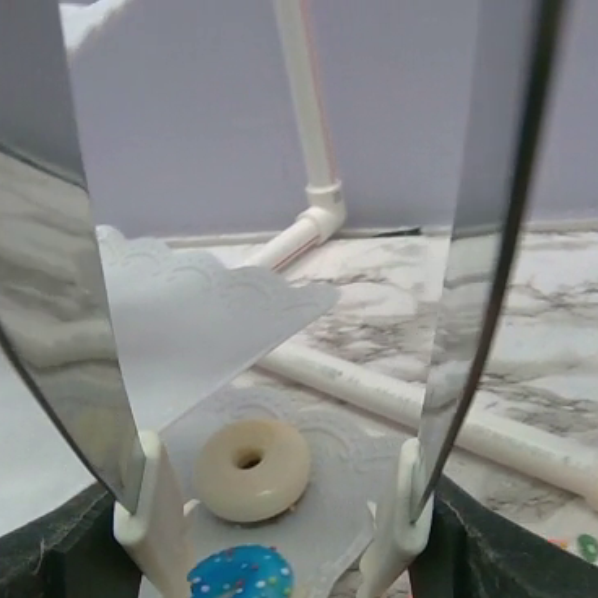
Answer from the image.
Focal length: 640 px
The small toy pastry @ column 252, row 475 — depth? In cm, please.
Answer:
35.6 centimetres.
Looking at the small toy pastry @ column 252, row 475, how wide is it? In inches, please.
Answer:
2.6 inches.
